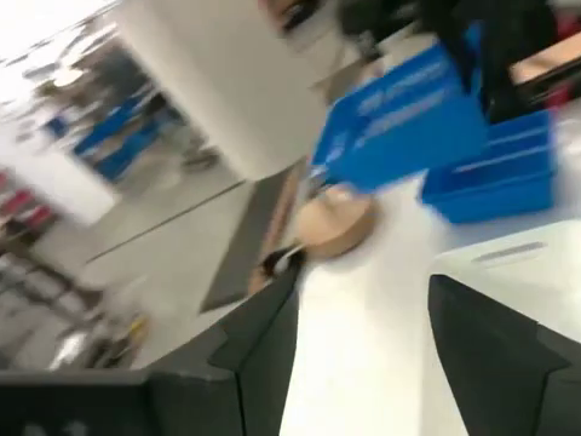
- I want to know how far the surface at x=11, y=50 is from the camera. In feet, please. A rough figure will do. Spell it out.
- thirteen feet
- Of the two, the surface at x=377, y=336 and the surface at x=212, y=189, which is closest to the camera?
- the surface at x=377, y=336
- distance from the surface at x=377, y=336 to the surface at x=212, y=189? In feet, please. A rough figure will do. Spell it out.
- twelve feet
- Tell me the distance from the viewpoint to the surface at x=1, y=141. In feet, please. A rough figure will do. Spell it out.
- fourteen feet
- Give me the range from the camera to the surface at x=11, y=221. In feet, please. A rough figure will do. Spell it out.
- fifteen feet
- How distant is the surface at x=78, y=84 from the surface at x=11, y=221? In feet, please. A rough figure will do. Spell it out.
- five feet
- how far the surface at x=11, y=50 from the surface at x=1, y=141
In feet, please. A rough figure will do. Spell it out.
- three feet
